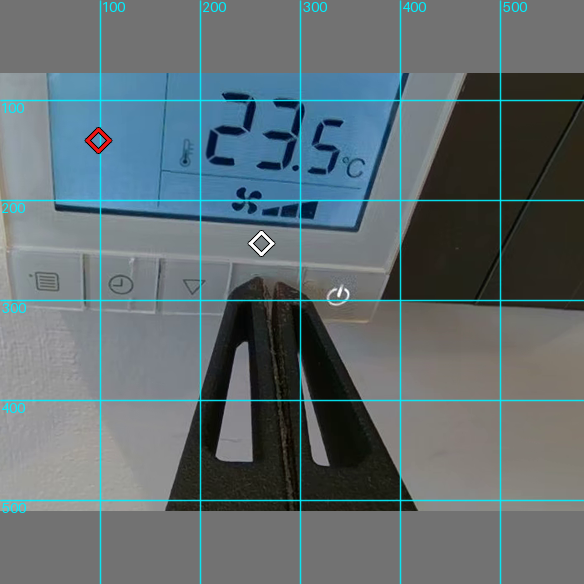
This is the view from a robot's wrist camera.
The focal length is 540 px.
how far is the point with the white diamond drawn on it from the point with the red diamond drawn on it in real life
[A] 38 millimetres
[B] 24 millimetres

[A] 38 millimetres

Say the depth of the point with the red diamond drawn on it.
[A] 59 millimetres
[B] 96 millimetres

[B] 96 millimetres

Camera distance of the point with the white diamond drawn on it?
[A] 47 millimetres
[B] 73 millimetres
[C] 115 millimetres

[C] 115 millimetres

